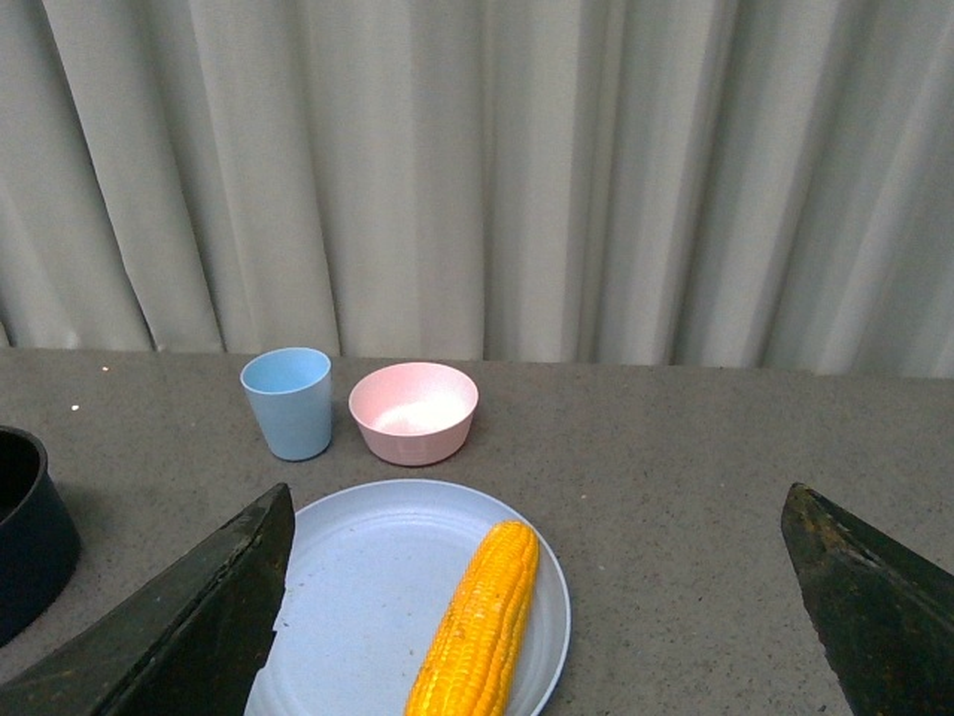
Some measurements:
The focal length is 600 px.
Operator: What distance along the pointing axis separates the jaws from the yellow corn at pixel x=465, y=677?
Robot: 11.3 cm
Operator: The yellow corn at pixel x=465, y=677 — how much sideways and how much up or down to line up?
Robot: left by 1.5 cm, down by 23.2 cm
